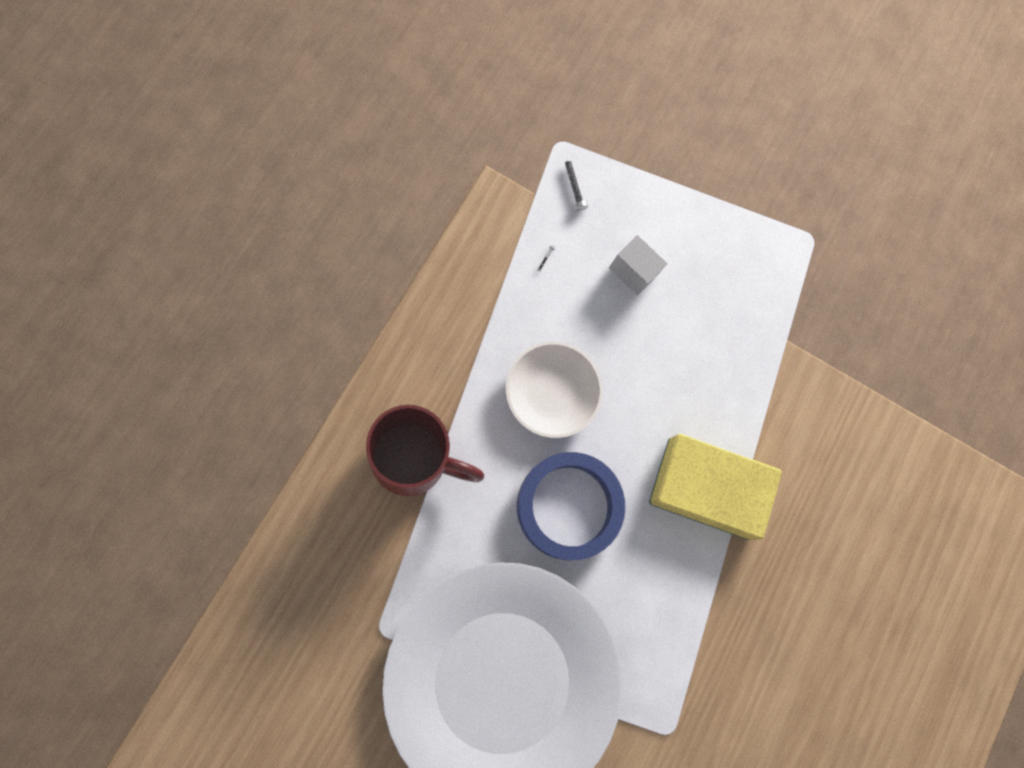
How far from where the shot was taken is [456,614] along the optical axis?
851 mm

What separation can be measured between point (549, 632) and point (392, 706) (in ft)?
0.516

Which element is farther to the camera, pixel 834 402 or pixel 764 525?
pixel 834 402

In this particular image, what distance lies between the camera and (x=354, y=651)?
845 millimetres

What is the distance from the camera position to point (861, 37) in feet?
6.789

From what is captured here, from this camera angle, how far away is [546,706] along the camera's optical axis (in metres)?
0.848

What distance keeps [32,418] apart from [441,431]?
1.226 metres

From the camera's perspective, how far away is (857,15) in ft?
6.822

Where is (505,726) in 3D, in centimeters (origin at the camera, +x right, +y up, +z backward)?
(-0.6, -31.3, -84.1)

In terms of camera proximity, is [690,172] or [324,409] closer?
[324,409]

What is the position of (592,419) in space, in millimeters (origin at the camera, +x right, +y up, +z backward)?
(78, -34, -887)

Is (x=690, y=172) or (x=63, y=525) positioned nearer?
(x=63, y=525)

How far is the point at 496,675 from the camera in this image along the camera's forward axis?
0.849m

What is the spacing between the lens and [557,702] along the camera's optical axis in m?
0.850

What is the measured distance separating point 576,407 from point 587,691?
267mm

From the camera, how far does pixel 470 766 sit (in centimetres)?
82.6

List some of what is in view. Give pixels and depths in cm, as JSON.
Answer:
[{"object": "mug", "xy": [413, 451], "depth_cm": 88.0}]

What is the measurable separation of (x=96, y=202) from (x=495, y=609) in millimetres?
1363
